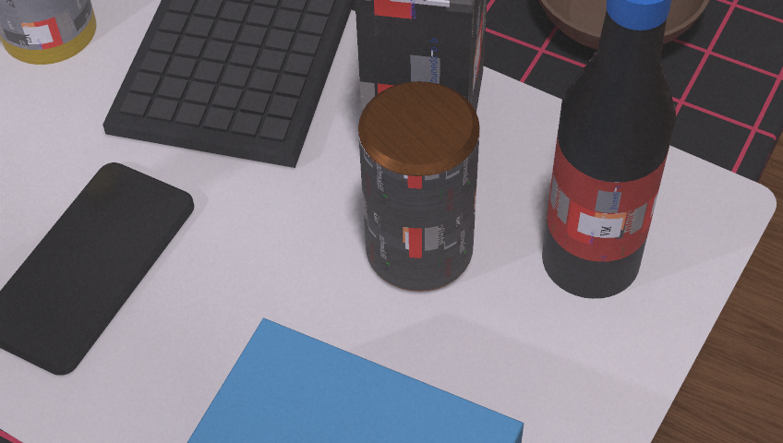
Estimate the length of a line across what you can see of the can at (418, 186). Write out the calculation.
Physical span ≈ 6.3 cm
Edge pixels: (362, 186), (475, 186)
Span in the image = 475 − 362 = 113 px
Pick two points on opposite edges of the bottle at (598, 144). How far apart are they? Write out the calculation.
Physical span ≈ 5.8 cm
Edge pixels: (557, 139), (667, 154)
Span in the image = √((667 − 557)² + (154 − 139)²) = 111 px
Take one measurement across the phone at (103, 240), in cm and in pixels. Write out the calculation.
Physical span ≈ 14.4 cm
Edge pixels: (17, 357), (151, 177)
Span in the image = √((151 − 17)² + (357 − 177)²) = 224 px
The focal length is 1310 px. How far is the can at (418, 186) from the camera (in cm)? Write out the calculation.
Distance from the camera = focal length × physical span / span in the image = 1310 × 6.3 / 113 = 73.0 cm
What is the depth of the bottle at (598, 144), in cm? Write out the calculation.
Distance from the camera = focal length × physical span / span in the image = 1310 × 5.8 / 111 = 68.5 cm
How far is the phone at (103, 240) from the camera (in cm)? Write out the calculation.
Distance from the camera = focal length × physical span / span in the image = 1310 × 14.4 / 224 = 84.2 cm
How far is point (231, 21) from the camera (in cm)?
90.4
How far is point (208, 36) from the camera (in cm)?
89.5
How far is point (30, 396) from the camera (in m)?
0.754
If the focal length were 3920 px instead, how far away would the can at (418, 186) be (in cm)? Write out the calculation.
Distance from the camera = focal length × physical span / span in the image = 3920 × 6.3 / 113 = 218.5 cm
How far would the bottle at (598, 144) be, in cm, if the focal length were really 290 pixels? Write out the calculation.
Distance from the camera = focal length × physical span / span in the image = 290 × 5.8 / 111 = 15.2 cm
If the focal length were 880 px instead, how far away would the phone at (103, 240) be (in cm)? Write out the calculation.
Distance from the camera = focal length × physical span / span in the image = 880 × 14.4 / 224 = 56.6 cm
